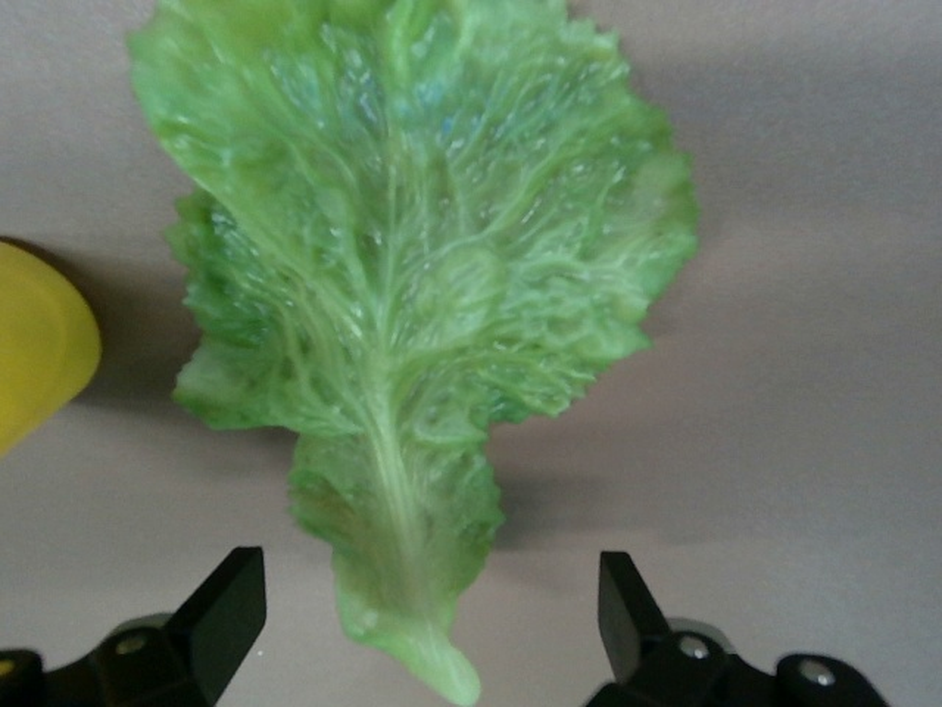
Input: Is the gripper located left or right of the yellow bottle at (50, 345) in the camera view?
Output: Right
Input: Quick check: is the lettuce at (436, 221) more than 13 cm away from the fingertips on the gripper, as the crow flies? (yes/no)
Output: No
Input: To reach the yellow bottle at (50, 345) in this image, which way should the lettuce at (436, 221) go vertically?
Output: Down
